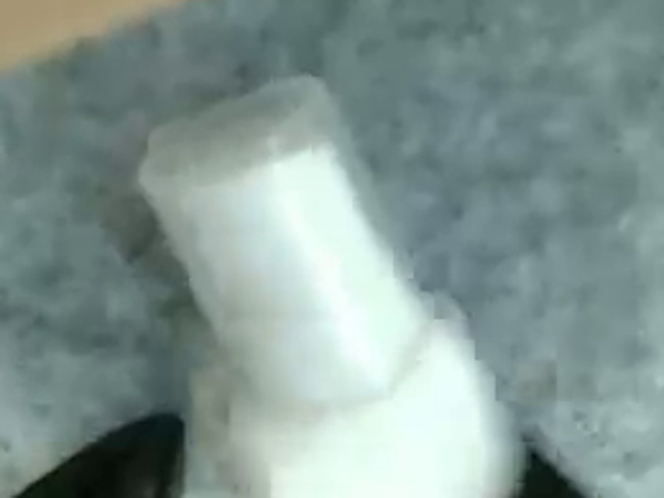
(1) Quick one: how much further out is the spot at [116, 266] than the spot at [134, 11], in inches?
Solution: 1.9
(2) How far does the spot at [476, 180] lie from the point of view of this shot, in inches?
Solution: 4.6
(3) Measured from the camera, is the spot at [626, 343] farther than the spot at [259, 358]? Write 1 for yes and 0 for no.
Solution: 1
(4) Estimate the distance from the camera to the spot at [100, 37]. (Unit: inches)
Solution: 4.1
